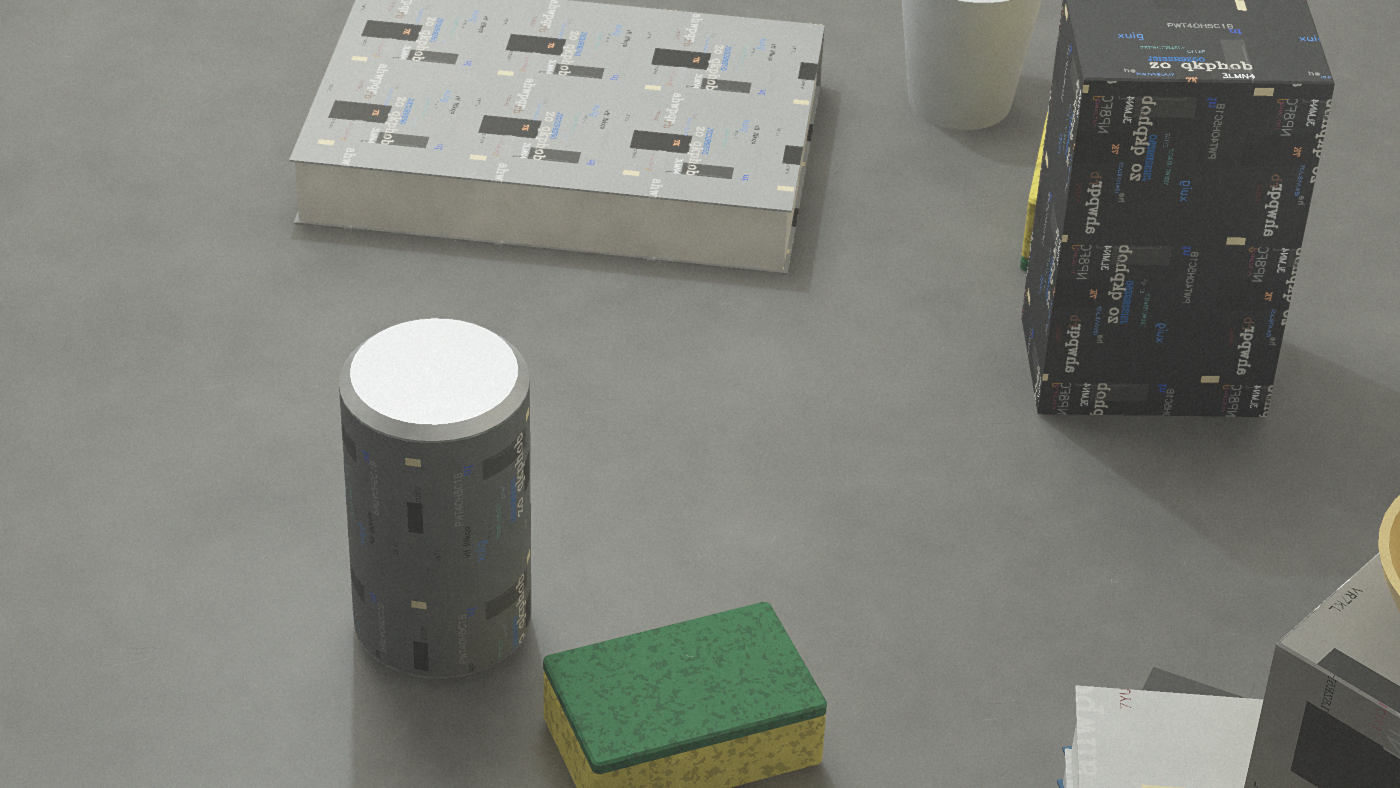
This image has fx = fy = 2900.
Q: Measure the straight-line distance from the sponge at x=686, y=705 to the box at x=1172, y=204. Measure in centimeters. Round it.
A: About 28 centimetres
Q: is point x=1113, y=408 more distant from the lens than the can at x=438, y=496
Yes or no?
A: Yes
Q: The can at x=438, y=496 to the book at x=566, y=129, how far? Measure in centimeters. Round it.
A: About 32 centimetres
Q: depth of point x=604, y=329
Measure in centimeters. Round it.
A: About 122 centimetres
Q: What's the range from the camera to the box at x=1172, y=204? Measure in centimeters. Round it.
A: About 112 centimetres
